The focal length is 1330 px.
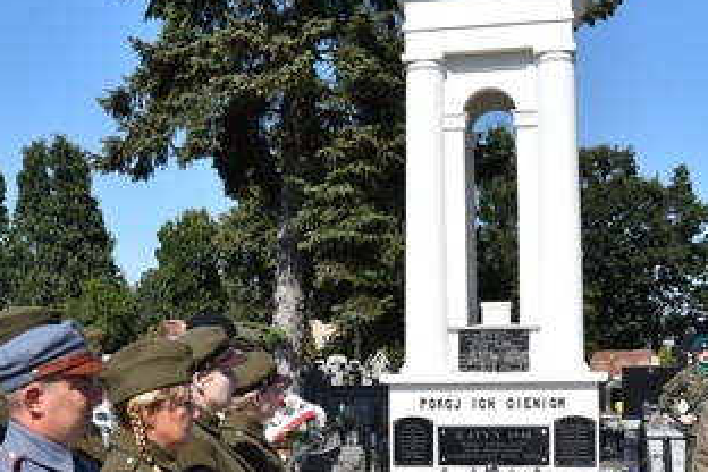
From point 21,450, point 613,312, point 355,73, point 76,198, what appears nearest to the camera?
point 21,450

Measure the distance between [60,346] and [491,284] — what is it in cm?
2808

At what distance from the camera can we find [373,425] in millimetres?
22699

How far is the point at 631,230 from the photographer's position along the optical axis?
183 ft

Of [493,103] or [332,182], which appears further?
[332,182]

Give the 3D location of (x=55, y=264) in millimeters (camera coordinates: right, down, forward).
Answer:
(-16409, 1481, 72338)

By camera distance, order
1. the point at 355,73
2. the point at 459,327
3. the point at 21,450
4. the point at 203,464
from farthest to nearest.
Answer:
the point at 355,73, the point at 459,327, the point at 203,464, the point at 21,450

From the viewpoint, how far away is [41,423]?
11.3 feet

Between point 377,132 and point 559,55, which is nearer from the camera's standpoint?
point 559,55

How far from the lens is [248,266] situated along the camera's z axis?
31497 mm

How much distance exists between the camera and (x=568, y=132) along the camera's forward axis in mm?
16966

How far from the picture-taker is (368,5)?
25.5m

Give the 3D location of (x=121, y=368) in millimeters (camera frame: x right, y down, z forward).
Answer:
(-723, 412, 4098)

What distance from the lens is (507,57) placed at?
1764 cm

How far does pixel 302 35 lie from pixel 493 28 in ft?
24.5

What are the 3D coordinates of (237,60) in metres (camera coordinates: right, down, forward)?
(-2.15, -3.20, 24.64)

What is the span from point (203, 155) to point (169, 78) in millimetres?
1877

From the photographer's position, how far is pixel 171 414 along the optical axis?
159 inches

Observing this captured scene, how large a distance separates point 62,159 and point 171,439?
71.2 m

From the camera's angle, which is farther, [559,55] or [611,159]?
[611,159]

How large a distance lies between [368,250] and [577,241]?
8318 mm

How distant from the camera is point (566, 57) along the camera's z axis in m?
17.0

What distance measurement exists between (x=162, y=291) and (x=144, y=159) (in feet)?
148
